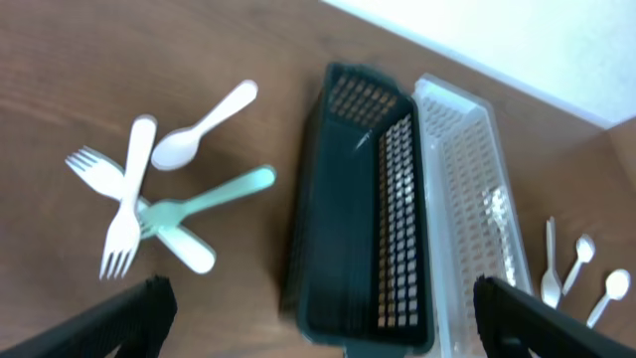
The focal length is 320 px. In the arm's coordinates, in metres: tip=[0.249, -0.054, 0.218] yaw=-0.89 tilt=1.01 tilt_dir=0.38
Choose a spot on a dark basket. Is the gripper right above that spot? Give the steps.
Dark basket: at (356, 294)
Going straight down, the gripper lands at: (199, 328)
Error right in the picture: about 0.157 m
Error up in the picture: about 0.039 m
Picture right, in the arm's axes = (cos(yaw), sin(yaw)) = (cos(-0.89), sin(-0.89)) = (0.629, -0.777)
Picture up, in the arm's axes = (-sin(yaw), cos(yaw)) = (0.777, 0.629)
Move = error right * picture right + error up * picture up = 0.157 * (0.629, -0.777) + 0.039 * (0.777, 0.629) = (0.129, -0.097) m
Target = tip + move = (0.249, -0.054) + (0.129, -0.097) = (0.378, -0.151) m
Distance to move = sqrt(0.129^2 + (-0.097)^2) = 0.161 m
Lined up (within 0.02 m)? 0.161 >= 0.02, so no
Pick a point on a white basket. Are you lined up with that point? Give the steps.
White basket: at (475, 242)
Going straight down, the gripper lands at: (199, 328)
Error right in the picture: about 0.300 m
Error up in the picture: about 0.105 m
Picture right, in the arm's axes = (cos(yaw), sin(yaw)) = (cos(-0.89), sin(-0.89)) = (0.629, -0.777)
Picture up, in the arm's axes = (-sin(yaw), cos(yaw)) = (0.777, 0.629)
Move = error right * picture right + error up * picture up = 0.300 * (0.629, -0.777) + 0.105 * (0.777, 0.629) = (0.270, -0.167) m
Target = tip + move = (0.249, -0.054) + (0.270, -0.167) = (0.519, -0.221) m
Distance to move = sqrt(0.270^2 + (-0.167)^2) = 0.317 m
Lined up (within 0.02 m)? 0.317 >= 0.02, so no
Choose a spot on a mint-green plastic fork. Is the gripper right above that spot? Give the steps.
Mint-green plastic fork: at (164, 215)
Going straight down, the gripper lands at: (199, 328)
Error right in the picture: about -0.048 m
Error up in the picture: about 0.092 m
Picture right, in the arm's axes = (cos(yaw), sin(yaw)) = (cos(-0.89), sin(-0.89)) = (0.629, -0.777)
Picture up, in the arm's axes = (-sin(yaw), cos(yaw)) = (0.777, 0.629)
Move = error right * picture right + error up * picture up = -0.048 * (0.629, -0.777) + 0.092 * (0.777, 0.629) = (0.041, 0.095) m
Target = tip + move = (0.249, -0.054) + (0.041, 0.095) = (0.290, 0.041) m
Distance to move = sqrt(0.041^2 + 0.095^2) = 0.103 m
Lined up (within 0.02 m)? 0.103 >= 0.02, so no
